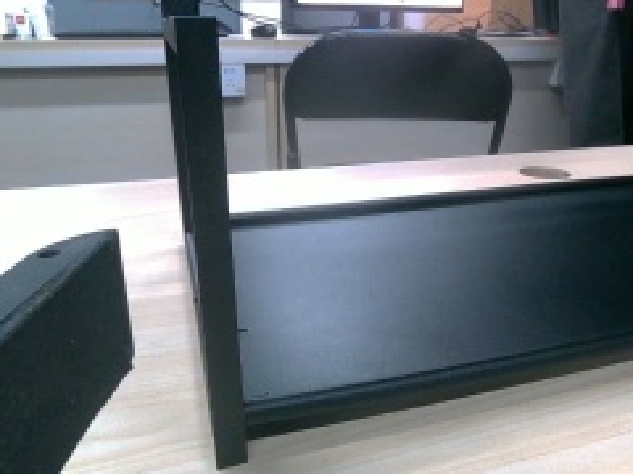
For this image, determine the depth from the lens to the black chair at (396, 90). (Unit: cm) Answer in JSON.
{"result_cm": 110}
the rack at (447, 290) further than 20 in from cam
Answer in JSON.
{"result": false}
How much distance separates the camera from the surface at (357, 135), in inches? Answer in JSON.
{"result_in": 64}
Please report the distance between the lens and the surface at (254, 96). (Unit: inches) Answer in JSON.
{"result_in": 62}
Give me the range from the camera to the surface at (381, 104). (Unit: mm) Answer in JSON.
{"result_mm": 1122}
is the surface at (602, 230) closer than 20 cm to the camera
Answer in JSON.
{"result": false}
